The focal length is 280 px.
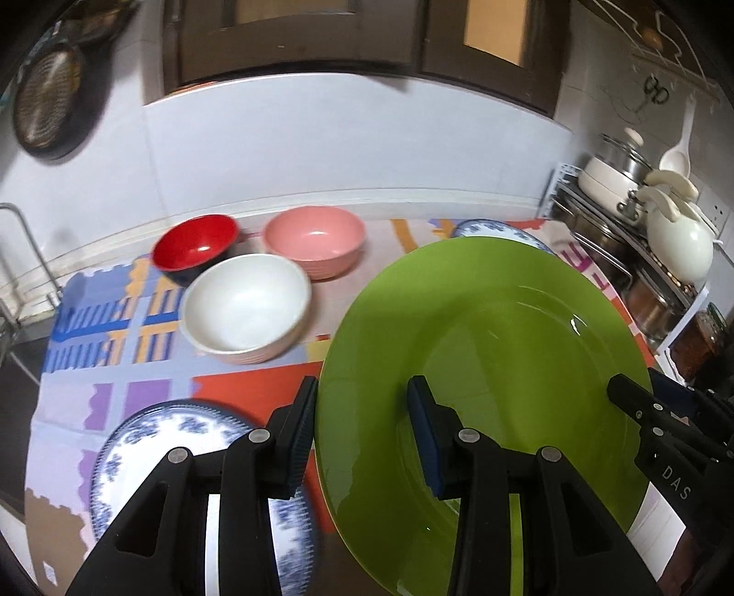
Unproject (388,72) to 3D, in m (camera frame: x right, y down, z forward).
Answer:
(0.034, -0.331, 0.285)

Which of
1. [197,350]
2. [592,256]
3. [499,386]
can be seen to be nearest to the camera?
[499,386]

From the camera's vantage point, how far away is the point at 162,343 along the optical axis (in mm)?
261

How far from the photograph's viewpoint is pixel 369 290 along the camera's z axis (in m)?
0.143

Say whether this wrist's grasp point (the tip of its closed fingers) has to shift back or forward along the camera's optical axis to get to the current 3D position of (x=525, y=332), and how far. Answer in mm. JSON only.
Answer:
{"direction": "forward", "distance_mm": 26}

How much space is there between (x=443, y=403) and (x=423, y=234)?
34.9 centimetres

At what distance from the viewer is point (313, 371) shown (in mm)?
259

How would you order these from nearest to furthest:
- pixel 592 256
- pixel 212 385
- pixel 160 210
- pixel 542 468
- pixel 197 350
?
pixel 542 468
pixel 212 385
pixel 197 350
pixel 160 210
pixel 592 256

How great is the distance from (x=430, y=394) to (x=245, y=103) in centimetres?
38.4

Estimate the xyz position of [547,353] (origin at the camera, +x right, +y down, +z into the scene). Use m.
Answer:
(0.116, 0.027, 0.150)

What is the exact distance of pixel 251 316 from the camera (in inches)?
11.53

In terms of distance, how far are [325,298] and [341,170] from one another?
0.201m

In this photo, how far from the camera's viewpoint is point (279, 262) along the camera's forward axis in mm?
285

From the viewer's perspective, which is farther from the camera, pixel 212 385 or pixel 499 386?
pixel 212 385

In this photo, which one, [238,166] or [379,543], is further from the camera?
[238,166]

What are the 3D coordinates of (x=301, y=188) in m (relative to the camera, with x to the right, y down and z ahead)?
(-0.093, -0.183, 0.384)

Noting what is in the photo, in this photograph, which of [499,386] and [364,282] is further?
[364,282]

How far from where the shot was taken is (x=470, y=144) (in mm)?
386

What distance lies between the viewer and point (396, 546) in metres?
0.077

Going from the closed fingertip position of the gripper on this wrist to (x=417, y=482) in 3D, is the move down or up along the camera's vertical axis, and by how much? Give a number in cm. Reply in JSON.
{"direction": "down", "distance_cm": 3.6}

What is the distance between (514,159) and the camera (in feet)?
1.383

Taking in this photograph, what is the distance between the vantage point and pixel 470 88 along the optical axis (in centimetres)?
35.0

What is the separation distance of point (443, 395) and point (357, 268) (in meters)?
0.259

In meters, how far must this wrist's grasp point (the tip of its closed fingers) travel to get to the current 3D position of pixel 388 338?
0.026

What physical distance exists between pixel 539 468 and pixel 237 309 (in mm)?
299

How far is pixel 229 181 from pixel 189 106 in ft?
0.437

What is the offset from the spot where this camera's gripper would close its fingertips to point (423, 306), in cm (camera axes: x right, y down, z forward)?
(3.3, -3.7, 2.0)
